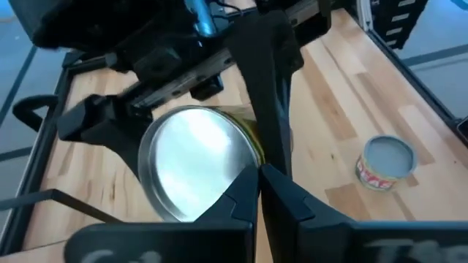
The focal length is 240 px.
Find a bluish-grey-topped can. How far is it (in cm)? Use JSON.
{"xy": [387, 161], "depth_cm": 31.9}
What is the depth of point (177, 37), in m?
0.13
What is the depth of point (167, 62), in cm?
13.2
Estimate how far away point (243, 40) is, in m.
0.11
